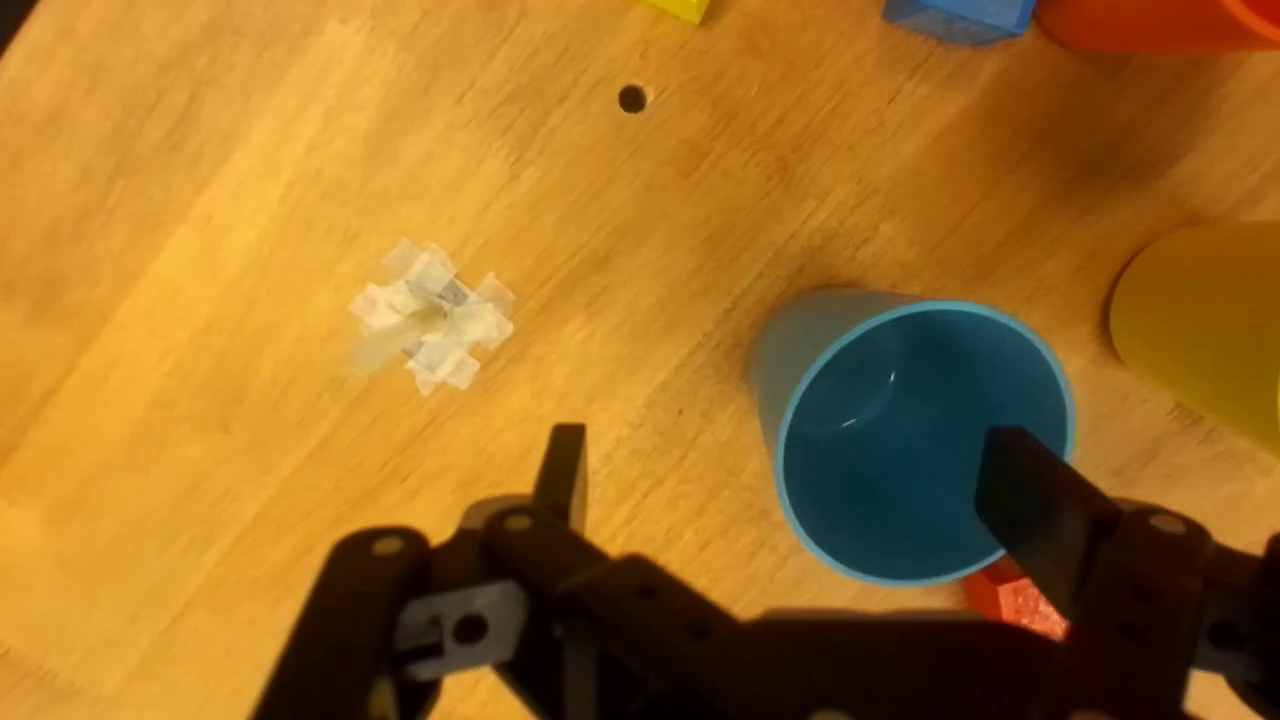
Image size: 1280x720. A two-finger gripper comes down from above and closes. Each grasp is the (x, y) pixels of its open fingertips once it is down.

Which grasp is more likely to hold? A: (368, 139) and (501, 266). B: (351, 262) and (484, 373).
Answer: B

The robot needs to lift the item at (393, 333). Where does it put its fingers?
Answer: [[394, 278], [440, 355]]

